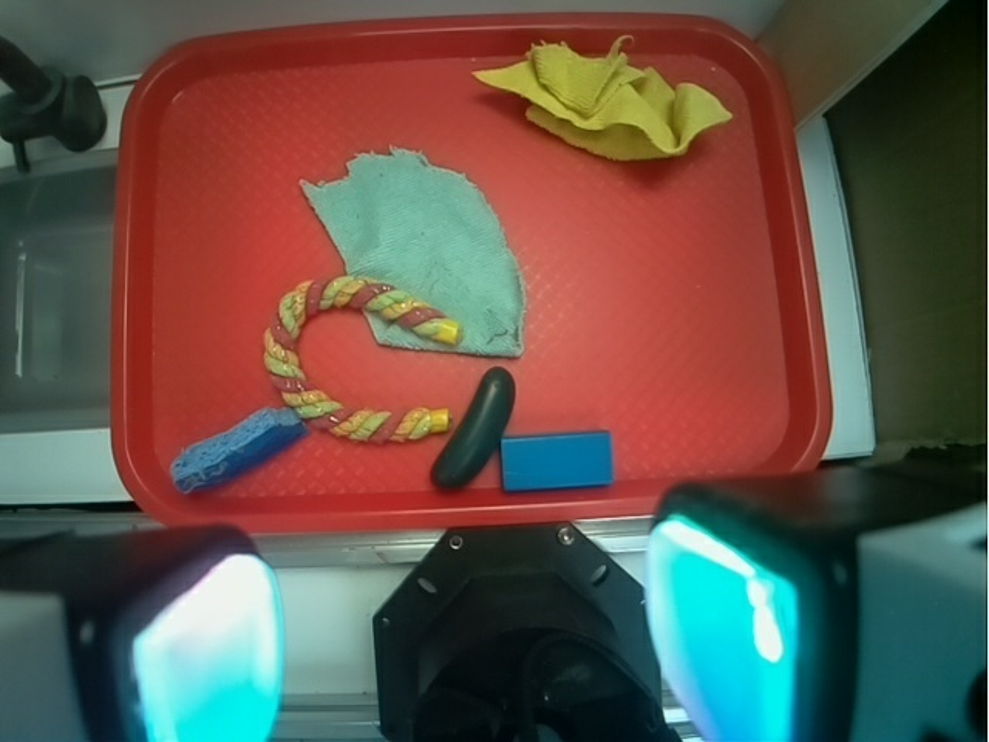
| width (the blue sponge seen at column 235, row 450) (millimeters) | 24 |
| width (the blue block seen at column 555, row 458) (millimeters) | 30 |
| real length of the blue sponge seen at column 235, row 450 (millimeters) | 78 |
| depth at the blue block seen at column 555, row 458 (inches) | 11.2 |
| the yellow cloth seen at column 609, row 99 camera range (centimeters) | 28.2 |
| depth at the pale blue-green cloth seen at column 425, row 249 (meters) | 0.302 |
